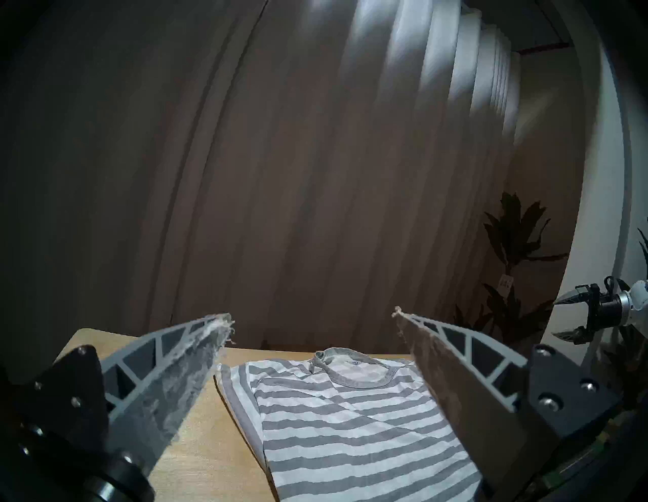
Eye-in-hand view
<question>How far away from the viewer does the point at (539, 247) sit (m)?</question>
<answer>approximately 1.2 m</answer>
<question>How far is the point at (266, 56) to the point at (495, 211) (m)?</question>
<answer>approximately 1.7 m</answer>
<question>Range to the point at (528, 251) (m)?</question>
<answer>approximately 1.3 m</answer>
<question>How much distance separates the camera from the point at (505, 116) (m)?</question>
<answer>approximately 1.5 m</answer>
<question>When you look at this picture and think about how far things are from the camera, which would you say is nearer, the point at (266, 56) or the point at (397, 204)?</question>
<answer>the point at (266, 56)</answer>
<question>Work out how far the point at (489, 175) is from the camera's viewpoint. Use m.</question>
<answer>approximately 1.5 m</answer>
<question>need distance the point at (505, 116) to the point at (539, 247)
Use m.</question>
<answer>approximately 1.0 m</answer>
